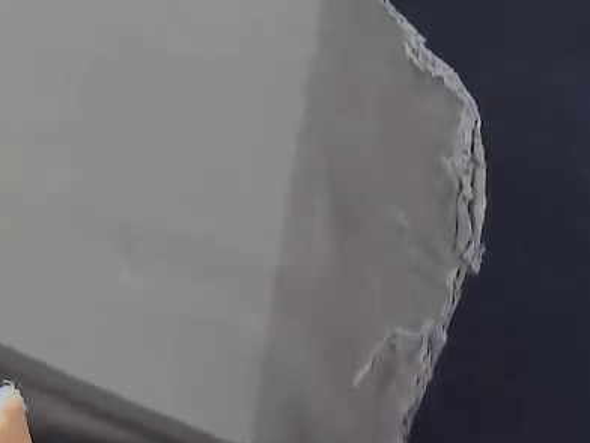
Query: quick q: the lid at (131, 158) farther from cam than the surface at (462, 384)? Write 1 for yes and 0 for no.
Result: 0
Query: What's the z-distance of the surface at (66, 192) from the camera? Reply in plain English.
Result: The camera is 0.224 m from the surface at (66, 192).
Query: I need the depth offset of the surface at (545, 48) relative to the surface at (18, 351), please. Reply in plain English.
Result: Close to 0.123 m.
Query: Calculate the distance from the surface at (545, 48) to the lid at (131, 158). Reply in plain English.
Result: Estimated: 0.230 m.
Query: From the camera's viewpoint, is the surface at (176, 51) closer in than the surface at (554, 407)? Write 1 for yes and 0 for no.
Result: 1
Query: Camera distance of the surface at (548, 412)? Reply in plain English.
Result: The surface at (548, 412) sits about 0.283 m away.
